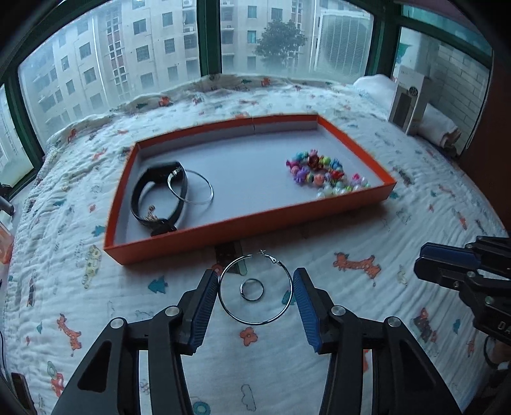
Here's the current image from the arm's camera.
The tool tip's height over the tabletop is 0.022m.
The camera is 0.147m above the tabletop.
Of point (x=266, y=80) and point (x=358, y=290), point (x=266, y=80) is higher.
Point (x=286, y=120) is 0.016m above the tabletop.
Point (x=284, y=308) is 0.000m above the tabletop.
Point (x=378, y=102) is 0.020m above the tabletop.
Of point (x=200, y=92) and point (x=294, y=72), point (x=294, y=72) is higher.
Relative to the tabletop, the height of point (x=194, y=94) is 0.019m.
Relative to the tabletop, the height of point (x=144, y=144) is 0.018m.
